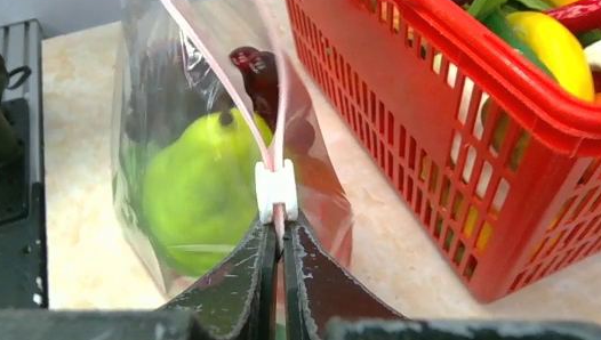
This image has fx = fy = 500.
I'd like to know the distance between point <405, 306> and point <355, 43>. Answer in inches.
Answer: 8.7 in.
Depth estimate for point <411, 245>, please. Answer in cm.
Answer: 44.6 cm.
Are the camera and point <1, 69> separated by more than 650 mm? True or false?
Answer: False.
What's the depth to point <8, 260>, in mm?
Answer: 454 mm.
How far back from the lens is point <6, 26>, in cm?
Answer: 74.0 cm.
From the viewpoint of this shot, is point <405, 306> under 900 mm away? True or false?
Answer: True.
